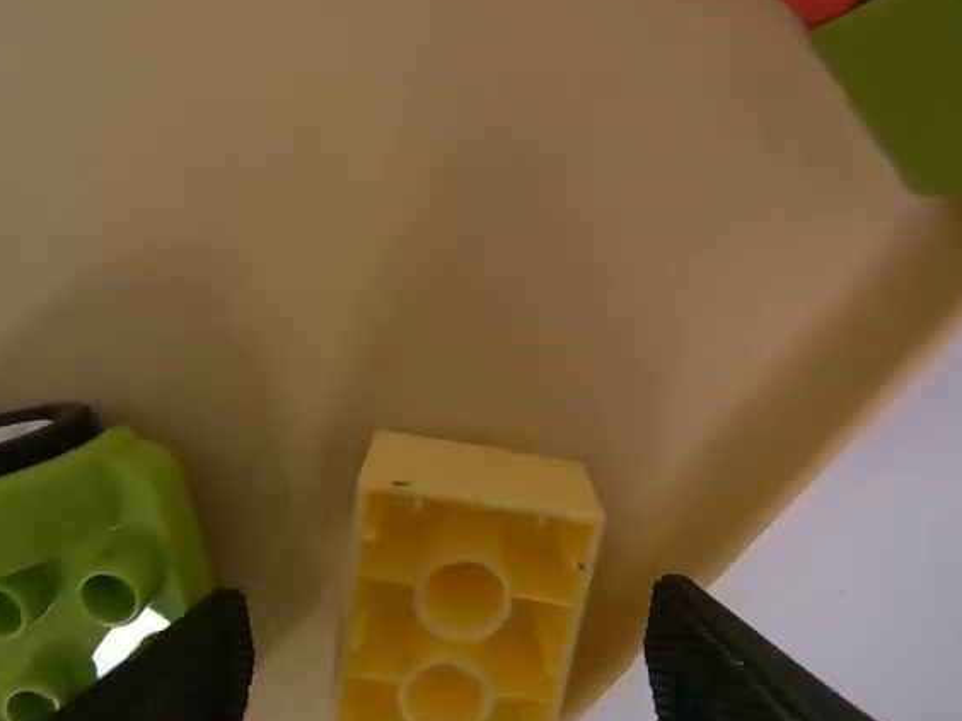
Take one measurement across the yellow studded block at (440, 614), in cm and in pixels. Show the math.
Physical span ≈ 3.1 cm
Opposite edges: (348, 604), (577, 630)
Apparent span = √((577 - 348)² + (630 - 604)²) = 230 px
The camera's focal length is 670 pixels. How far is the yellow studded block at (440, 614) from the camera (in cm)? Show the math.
Depth = focal length × physical span / apparent span = 670 × 3.1 / 230 = 9.0 cm
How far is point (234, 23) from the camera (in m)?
0.094
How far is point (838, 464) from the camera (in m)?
0.110
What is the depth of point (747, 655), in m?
0.069
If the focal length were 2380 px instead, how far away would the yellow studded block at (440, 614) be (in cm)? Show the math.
Depth = focal length × physical span / apparent span = 2380 × 3.1 / 230 = 32.1 cm
